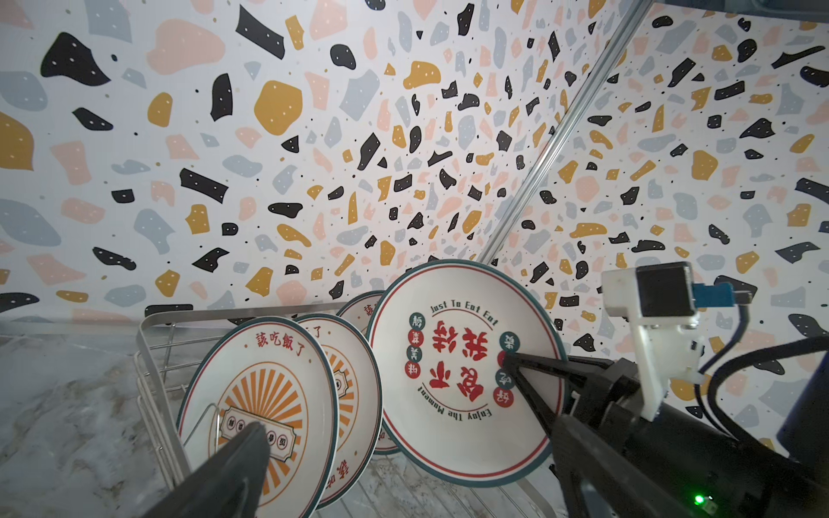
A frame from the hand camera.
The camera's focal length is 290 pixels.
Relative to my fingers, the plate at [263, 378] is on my left.
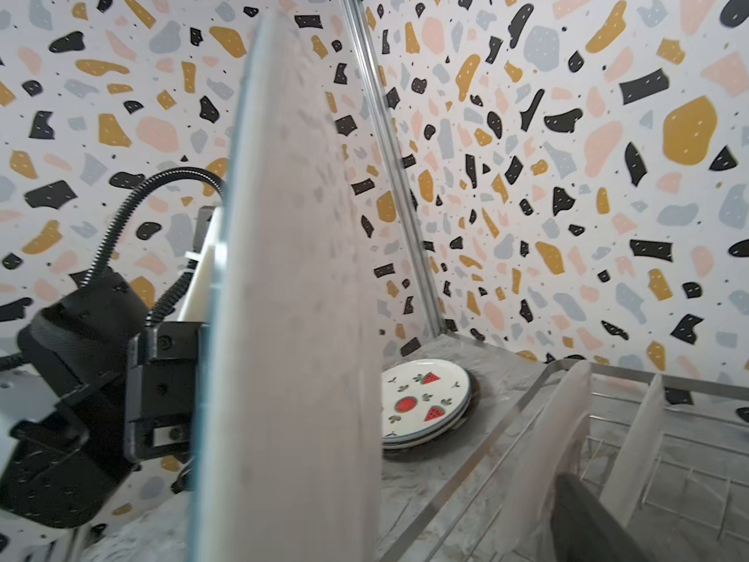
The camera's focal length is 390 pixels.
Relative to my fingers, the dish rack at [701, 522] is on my right.
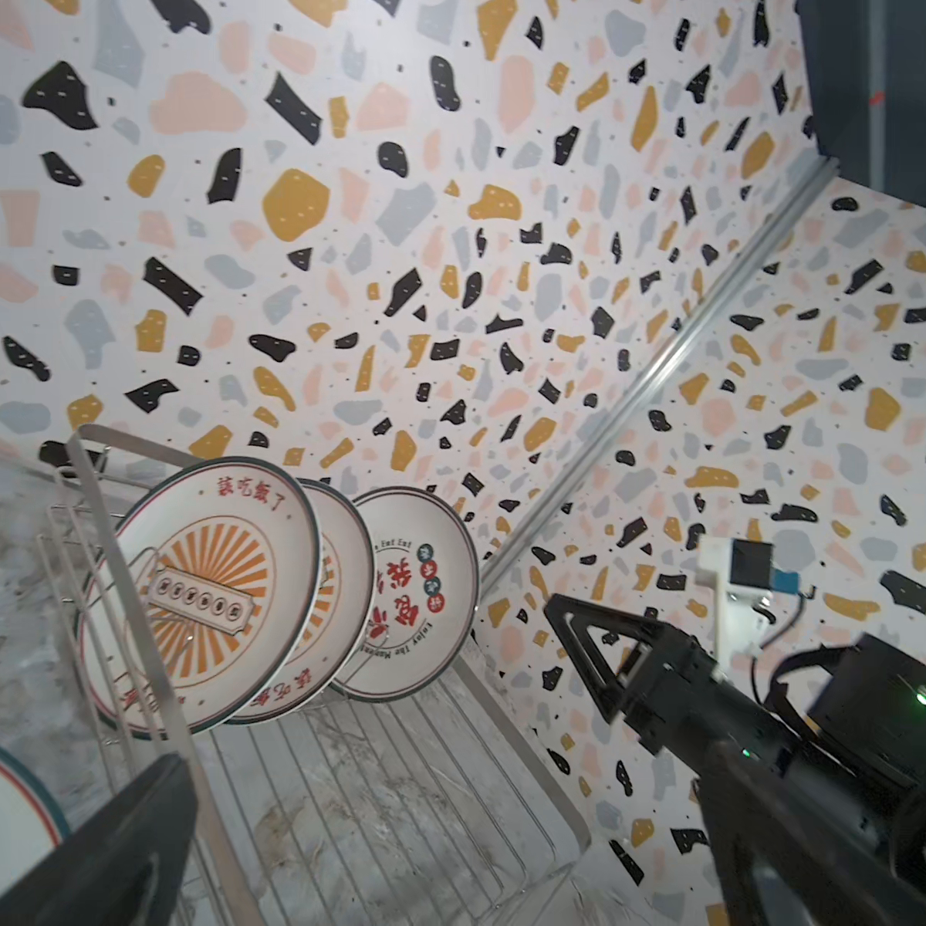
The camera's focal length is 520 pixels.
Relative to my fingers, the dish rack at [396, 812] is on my left.
